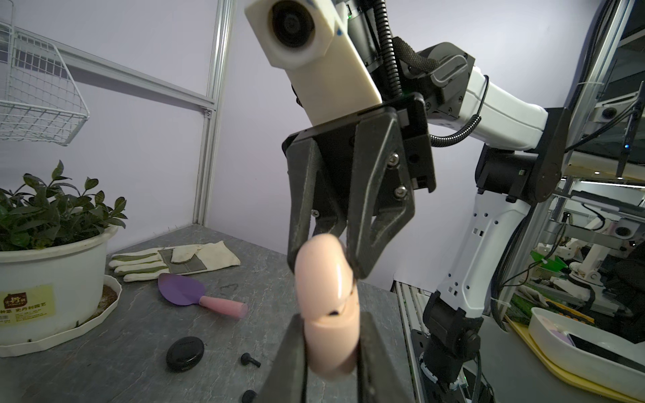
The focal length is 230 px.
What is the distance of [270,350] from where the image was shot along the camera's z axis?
1.300 feet

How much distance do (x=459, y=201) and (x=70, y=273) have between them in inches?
33.59

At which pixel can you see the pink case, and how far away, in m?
(326,279), 0.077 m

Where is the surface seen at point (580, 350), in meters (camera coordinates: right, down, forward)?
(0.555, 0.312, 0.494)

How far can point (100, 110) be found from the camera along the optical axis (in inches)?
18.92

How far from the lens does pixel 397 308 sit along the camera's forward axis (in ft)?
1.991

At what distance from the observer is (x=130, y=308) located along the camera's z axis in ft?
1.336

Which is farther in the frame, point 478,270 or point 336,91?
point 478,270

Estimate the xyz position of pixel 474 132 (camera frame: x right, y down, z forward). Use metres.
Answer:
(0.195, -0.082, 0.299)

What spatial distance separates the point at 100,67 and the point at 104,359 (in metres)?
0.484

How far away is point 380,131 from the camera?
118 millimetres

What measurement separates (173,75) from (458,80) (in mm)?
700

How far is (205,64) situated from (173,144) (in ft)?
0.845

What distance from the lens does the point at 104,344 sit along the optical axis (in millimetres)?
339

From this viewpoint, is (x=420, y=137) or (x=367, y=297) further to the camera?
(x=367, y=297)

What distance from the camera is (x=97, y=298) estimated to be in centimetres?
37.3

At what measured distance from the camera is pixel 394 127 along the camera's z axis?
0.119 metres
